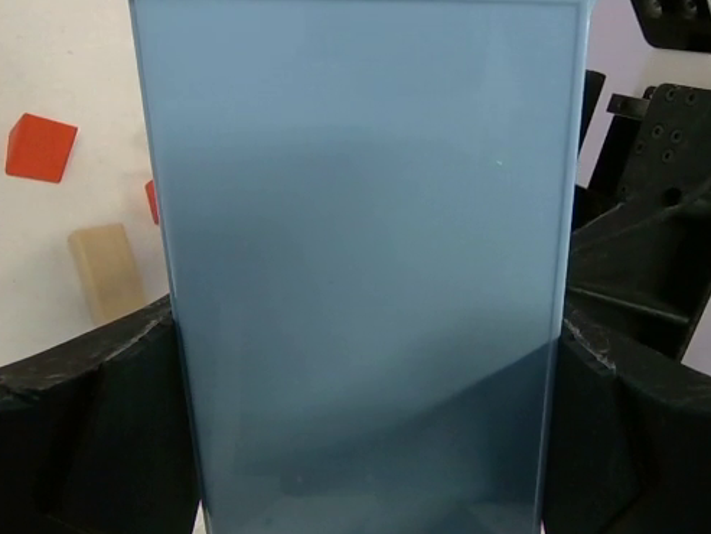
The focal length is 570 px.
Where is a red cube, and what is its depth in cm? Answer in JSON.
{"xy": [42, 147], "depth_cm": 33.2}
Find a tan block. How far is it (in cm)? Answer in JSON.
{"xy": [106, 272], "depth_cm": 34.0}
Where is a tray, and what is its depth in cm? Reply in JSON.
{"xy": [368, 231], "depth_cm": 9.2}
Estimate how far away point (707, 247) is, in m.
0.191
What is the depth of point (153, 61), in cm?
8.5
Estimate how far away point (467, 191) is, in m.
0.090
